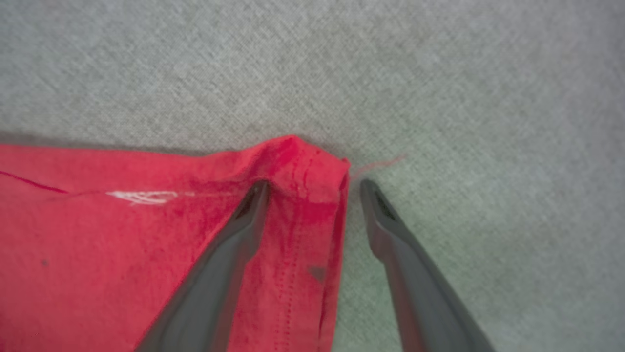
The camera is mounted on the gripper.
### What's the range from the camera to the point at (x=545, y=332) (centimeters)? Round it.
roughly 11 cm

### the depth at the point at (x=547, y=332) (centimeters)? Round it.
roughly 11 cm

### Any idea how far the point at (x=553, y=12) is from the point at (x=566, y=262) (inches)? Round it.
roughly 4 in

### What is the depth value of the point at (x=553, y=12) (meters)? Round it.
roughly 0.08 m

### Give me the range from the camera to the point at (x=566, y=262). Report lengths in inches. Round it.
roughly 4 in

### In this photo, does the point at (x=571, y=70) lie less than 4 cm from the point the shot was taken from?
nope

